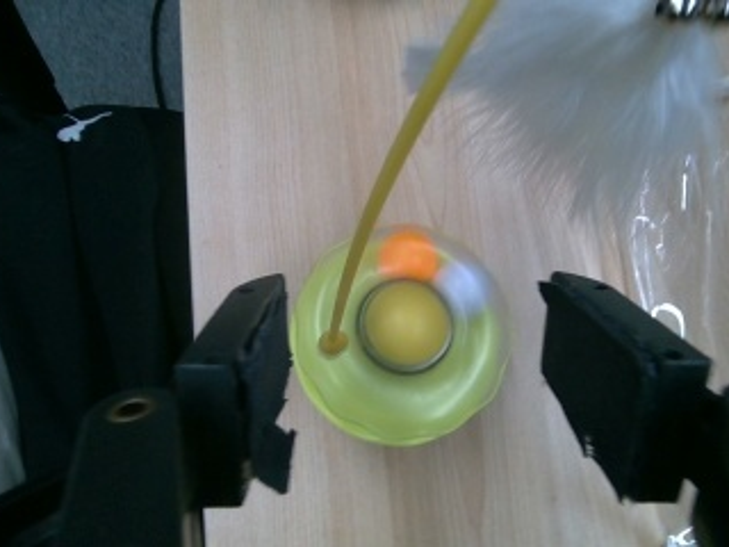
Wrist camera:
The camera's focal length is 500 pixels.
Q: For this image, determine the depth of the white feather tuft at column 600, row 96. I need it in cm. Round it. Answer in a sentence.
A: The depth is 27 centimeters.
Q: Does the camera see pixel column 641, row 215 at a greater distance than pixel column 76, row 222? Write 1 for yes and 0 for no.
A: 0
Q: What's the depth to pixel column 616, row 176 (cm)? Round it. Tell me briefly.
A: Approximately 27 centimeters.
